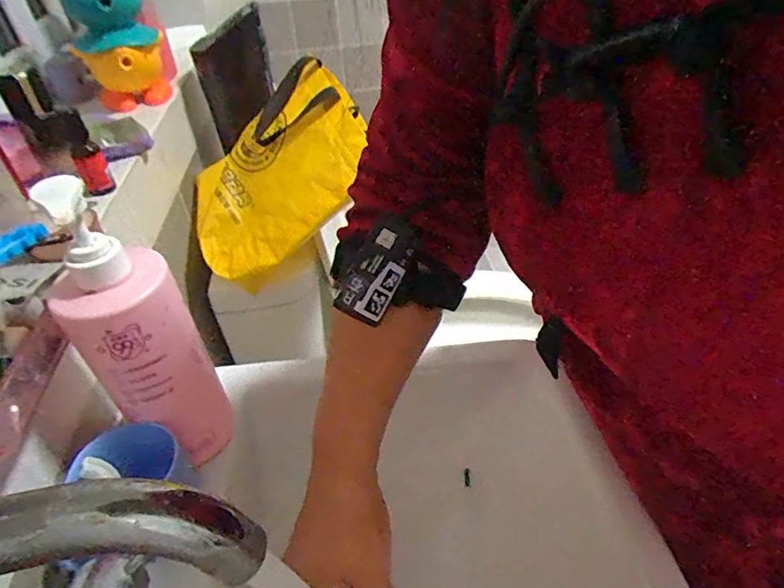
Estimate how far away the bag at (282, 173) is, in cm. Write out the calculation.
Edge pixels: (352, 98), (207, 265)
True span ≈ 29.5 cm
Span in pixels = √((352 - 207)² + (265 - 98)²) = 221 px
Focal length ≈ 500 px
Distance from the camera = focal length · true span / span in pixels = 500 · 29.5 / 221 = 66.7 cm
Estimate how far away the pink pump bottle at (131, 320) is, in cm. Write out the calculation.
Edge pixels: (35, 184), (223, 448)
True span ≈ 24.9 cm
Span in pixels = √((223 - 35)² + (448 - 184)²) = 324 px
Distance from the camera = focal length · true span / span in pixels = 500 · 24.9 / 324 = 38.4 cm
